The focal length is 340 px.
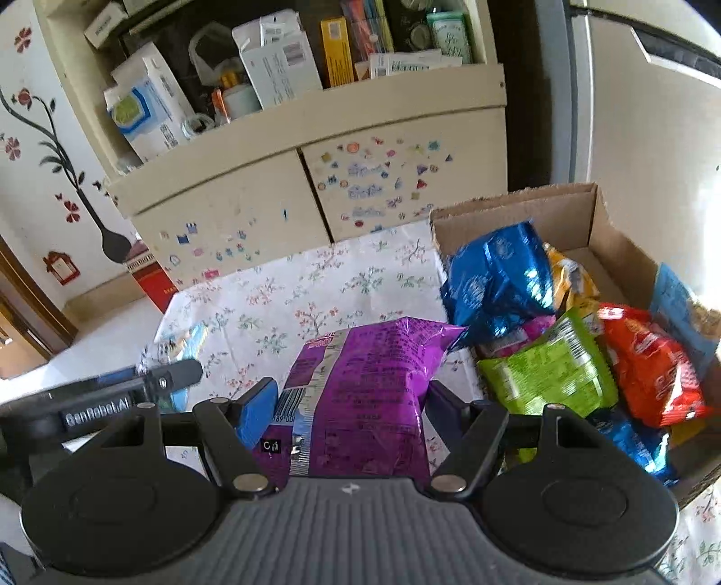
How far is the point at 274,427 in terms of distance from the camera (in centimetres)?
11.4

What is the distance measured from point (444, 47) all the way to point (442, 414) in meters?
0.426

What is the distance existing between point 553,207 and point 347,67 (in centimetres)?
28.0

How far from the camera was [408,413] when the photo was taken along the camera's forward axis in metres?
0.107

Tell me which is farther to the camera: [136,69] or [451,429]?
[136,69]

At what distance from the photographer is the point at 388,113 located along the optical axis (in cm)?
34.0

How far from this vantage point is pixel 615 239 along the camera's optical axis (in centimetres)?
25.0

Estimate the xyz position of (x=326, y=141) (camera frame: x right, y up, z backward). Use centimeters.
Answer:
(-3.1, 19.4, -35.7)

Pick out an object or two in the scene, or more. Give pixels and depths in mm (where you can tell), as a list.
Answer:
- green bag [550, 369]: 156 mm
- cardboard box [604, 225]: 263 mm
- blue bag [496, 279]: 193 mm
- purple snack bag [365, 383]: 117 mm
- orange-red bag [649, 365]

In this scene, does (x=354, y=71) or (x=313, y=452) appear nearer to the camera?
(x=313, y=452)

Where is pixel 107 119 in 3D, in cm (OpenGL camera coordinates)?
(-33.6, 25.8, -31.3)

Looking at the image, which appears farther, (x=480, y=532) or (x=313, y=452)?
(x=313, y=452)

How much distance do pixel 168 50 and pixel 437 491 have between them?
1.786 ft

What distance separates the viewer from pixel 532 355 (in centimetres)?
16.3

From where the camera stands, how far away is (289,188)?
15.47 inches

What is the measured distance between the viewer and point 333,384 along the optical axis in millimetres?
119

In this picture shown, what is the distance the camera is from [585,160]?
303mm
